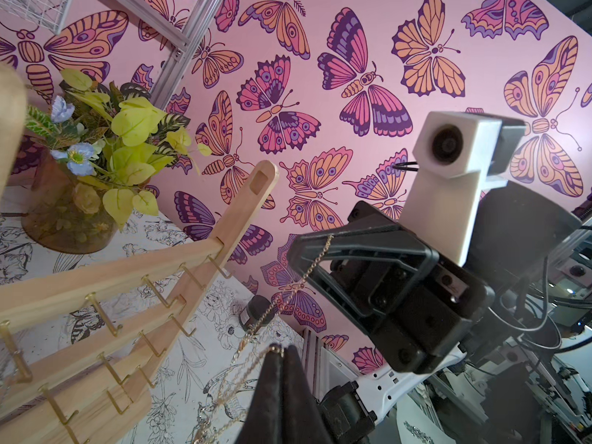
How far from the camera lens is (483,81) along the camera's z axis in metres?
0.59

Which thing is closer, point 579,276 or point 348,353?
point 579,276

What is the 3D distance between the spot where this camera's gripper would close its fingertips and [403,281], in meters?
0.09

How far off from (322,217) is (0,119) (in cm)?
66.2

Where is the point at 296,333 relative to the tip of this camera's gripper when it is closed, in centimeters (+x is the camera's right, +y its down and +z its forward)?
(0.3, 25.4, 63.6)

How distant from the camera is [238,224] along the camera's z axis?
27.4 centimetres

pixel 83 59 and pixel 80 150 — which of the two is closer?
pixel 80 150

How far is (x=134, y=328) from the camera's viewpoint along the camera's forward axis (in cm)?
23.3

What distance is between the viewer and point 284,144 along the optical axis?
68.0 cm

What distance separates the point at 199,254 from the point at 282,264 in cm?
52.1

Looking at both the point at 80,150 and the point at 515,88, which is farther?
the point at 515,88

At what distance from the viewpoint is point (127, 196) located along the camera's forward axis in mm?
362

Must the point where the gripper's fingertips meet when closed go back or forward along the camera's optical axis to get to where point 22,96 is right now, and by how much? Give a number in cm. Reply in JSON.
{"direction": "back", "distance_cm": 2.8}

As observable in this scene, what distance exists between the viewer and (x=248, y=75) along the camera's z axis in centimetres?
65.6

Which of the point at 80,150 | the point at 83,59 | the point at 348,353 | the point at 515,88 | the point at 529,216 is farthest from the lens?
the point at 348,353

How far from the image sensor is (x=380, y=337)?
166 millimetres

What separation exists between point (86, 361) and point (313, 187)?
0.58m

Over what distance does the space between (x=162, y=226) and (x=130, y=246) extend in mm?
134

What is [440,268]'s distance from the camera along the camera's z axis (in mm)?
162

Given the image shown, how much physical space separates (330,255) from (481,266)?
0.459ft

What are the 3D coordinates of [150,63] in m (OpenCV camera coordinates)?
(-0.372, -0.380, 0.611)

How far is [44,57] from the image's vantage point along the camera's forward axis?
412mm

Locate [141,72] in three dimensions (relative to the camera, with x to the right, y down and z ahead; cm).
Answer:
(-39.2, -35.4, 60.3)

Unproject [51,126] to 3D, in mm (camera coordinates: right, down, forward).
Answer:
(-331, -121, 318)

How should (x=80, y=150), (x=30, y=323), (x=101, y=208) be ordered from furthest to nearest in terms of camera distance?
1. (x=101, y=208)
2. (x=80, y=150)
3. (x=30, y=323)

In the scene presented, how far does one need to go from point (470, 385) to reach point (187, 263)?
1.40 metres

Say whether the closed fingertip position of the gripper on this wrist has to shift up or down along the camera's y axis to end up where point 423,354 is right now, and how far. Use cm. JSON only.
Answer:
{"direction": "down", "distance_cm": 2.4}
